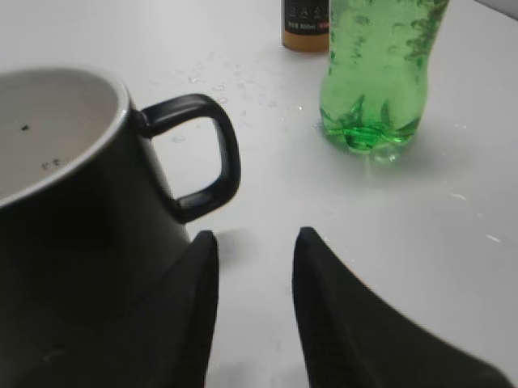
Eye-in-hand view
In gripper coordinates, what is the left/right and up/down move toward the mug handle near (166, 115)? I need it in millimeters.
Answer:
left: 29, up: 39
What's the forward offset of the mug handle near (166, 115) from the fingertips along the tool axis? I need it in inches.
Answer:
1.1
